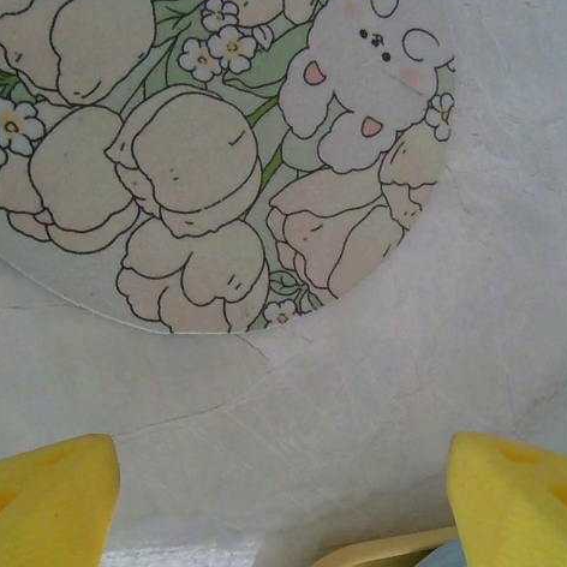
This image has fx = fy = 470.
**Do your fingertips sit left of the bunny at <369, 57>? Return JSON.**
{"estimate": true}

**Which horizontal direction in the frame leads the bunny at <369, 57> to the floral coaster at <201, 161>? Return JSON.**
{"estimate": "left"}

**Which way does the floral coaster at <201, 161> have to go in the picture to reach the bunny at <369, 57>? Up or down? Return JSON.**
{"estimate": "up"}

